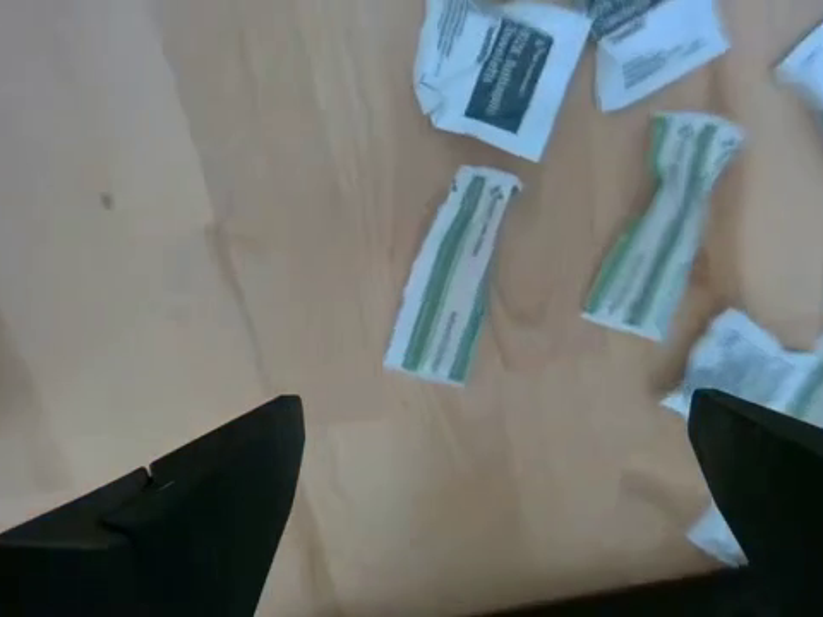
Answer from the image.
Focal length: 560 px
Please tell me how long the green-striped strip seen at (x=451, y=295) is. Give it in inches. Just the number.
3.4
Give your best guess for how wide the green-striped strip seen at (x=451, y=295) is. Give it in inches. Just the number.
1.1
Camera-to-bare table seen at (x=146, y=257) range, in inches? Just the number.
8.1
